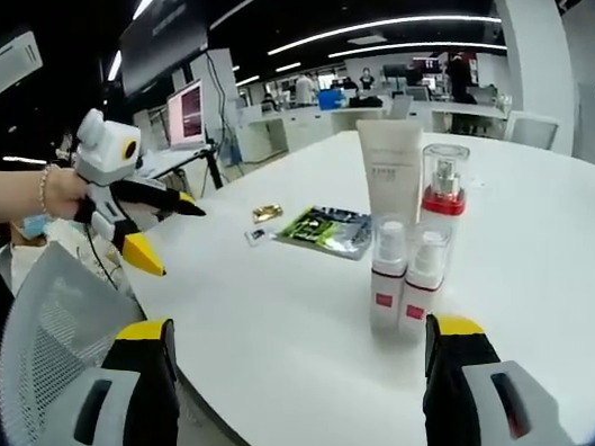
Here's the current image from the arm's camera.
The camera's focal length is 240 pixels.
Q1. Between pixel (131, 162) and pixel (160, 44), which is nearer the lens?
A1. Pixel (131, 162).

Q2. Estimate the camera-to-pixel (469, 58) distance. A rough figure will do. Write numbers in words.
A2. One hundred sixteen inches.

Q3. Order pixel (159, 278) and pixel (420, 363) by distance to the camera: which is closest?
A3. Pixel (420, 363).

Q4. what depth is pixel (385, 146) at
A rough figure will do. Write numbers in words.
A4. Seven inches.

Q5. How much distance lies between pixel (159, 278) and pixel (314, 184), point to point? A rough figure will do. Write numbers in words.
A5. Seventeen inches.

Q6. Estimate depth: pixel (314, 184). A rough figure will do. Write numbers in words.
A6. Twenty-four inches.

